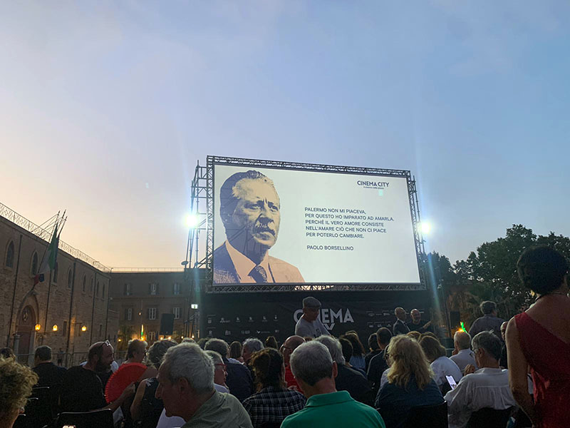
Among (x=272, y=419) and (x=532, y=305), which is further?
(x=272, y=419)

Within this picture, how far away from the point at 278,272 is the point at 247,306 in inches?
53.6

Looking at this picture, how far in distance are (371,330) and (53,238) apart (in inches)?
692

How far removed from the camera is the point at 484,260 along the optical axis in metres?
36.3

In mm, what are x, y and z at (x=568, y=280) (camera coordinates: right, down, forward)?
(1451, 341, 2176)

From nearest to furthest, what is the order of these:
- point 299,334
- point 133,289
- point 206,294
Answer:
point 299,334 → point 206,294 → point 133,289

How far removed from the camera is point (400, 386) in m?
2.94

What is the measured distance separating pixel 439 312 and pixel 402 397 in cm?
1151

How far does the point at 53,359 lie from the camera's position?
945 inches

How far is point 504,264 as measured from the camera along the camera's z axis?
34344 mm

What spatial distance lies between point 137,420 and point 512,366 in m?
2.58

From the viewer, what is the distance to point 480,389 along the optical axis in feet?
9.70

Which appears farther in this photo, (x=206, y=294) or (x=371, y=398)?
(x=206, y=294)

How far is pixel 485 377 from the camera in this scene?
2975 mm

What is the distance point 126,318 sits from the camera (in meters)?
43.8

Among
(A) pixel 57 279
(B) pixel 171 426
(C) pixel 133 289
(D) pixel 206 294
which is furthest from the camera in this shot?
(C) pixel 133 289

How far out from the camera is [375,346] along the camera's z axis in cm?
606

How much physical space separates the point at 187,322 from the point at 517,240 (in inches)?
1213

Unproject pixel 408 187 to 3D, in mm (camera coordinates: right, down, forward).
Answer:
(3941, -829, 13570)

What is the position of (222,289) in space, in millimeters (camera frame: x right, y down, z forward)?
(-1691, 2059, 11547)

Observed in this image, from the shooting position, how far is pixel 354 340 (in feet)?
19.0

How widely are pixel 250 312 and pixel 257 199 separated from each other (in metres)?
3.18

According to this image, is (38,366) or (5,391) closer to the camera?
(5,391)
